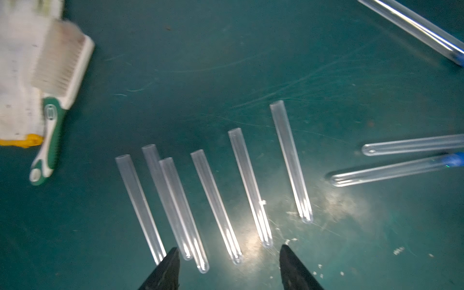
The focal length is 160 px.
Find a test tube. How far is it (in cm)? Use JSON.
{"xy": [257, 202], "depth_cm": 21.5}
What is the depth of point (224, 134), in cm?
21.2
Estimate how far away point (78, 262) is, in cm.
23.0
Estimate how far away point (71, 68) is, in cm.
19.6
